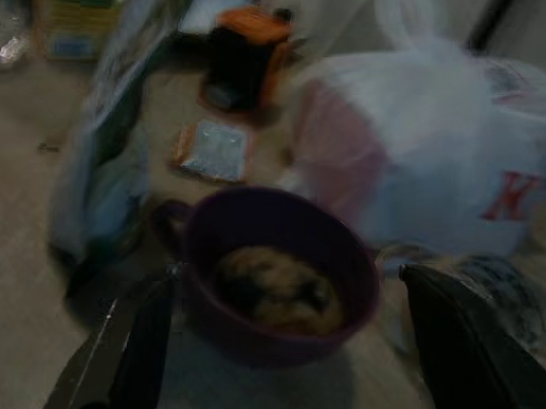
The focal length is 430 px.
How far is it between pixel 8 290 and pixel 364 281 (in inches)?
7.24

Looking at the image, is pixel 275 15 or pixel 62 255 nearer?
pixel 62 255

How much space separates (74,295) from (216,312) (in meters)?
0.096

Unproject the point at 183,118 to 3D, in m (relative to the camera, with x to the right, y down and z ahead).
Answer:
(-0.084, -0.081, 0.400)

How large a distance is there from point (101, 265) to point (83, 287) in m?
0.015

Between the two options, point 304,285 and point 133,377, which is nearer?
point 133,377

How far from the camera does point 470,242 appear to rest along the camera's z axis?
0.308m

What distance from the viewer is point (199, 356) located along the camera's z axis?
8.78 inches

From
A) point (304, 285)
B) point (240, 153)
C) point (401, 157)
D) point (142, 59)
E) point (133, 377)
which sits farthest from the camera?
point (240, 153)

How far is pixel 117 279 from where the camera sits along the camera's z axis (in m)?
0.241

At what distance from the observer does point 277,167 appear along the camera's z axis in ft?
1.264

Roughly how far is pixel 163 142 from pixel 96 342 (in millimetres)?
305

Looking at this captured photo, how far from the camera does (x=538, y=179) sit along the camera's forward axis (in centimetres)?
31.5

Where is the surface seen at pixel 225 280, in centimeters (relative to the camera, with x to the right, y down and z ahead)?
(-2.5, 4.0, 22.3)

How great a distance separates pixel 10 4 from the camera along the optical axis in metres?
0.359

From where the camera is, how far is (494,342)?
7.7cm

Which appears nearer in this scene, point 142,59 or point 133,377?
point 133,377

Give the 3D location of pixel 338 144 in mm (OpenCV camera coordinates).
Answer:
(47, -44, 317)

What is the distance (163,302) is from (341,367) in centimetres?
18.0

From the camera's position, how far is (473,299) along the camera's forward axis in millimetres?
88

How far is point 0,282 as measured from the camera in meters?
0.217

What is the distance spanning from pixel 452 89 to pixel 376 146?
0.082 metres

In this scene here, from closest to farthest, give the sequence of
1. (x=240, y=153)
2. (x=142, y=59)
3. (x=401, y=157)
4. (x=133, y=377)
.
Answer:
(x=133, y=377), (x=142, y=59), (x=401, y=157), (x=240, y=153)
